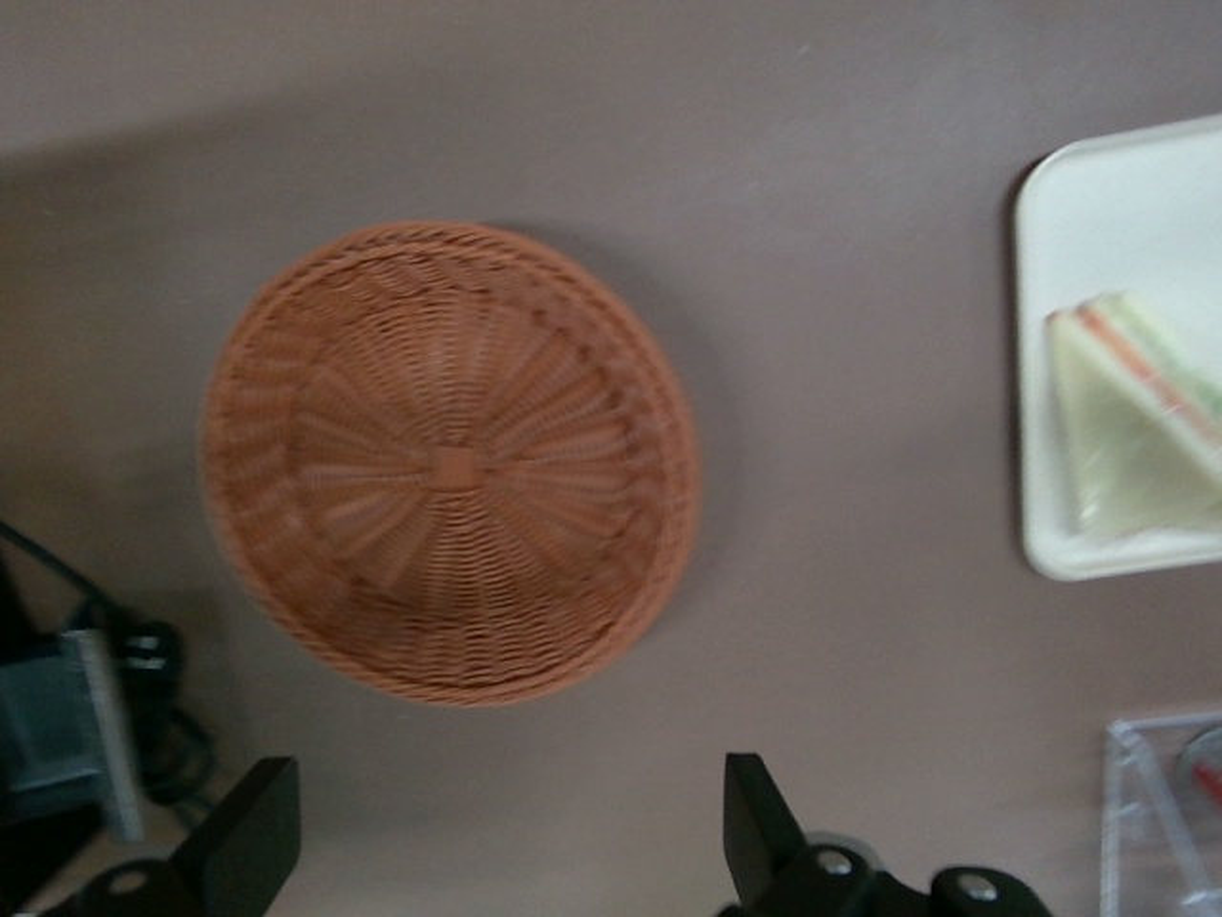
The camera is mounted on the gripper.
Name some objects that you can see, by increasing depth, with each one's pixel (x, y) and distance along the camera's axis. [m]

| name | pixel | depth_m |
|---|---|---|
| white tray | [1138, 211] | 0.426 |
| wrapped sandwich | [1142, 425] | 0.456 |
| brown wicker basket | [451, 463] | 0.470 |
| clear plastic box | [1161, 849] | 0.537 |

